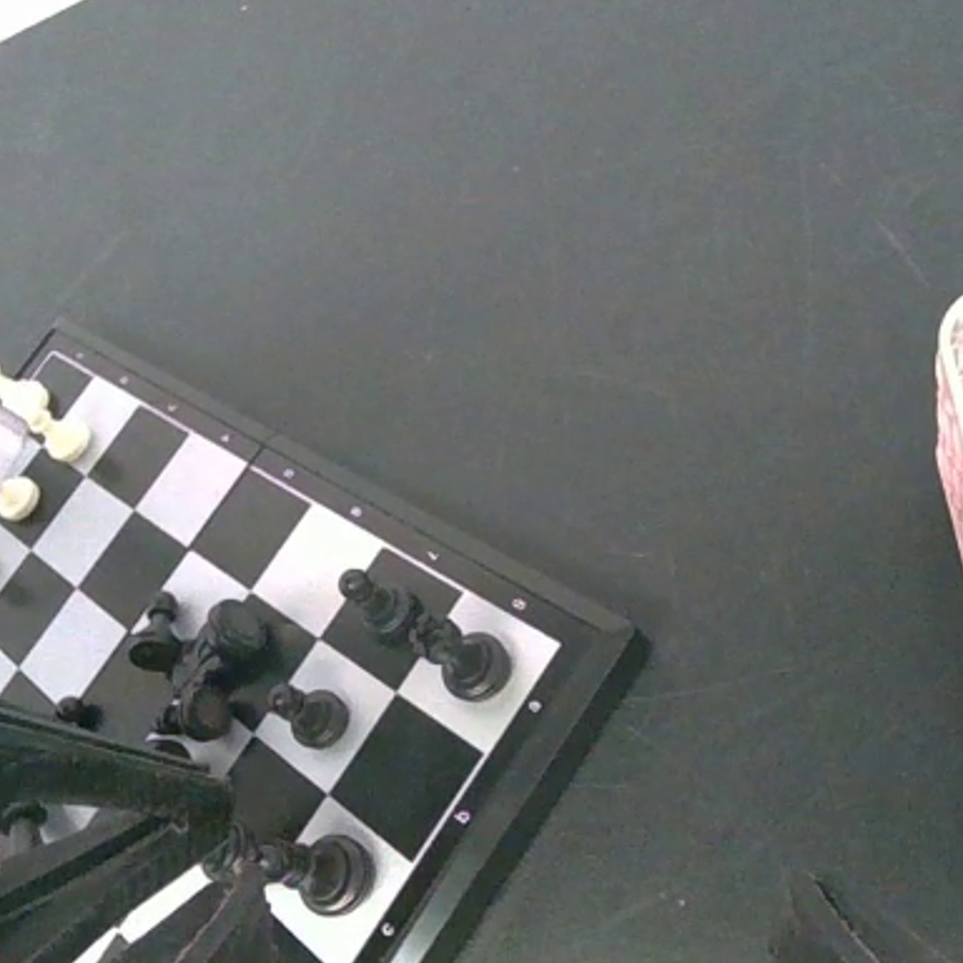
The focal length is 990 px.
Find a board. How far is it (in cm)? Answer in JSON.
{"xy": [189, 502], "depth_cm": 31.5}
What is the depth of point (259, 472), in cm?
30.8
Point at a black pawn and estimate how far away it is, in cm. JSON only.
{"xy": [317, 715], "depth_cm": 25.1}
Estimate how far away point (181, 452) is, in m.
0.326
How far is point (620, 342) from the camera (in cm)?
29.1
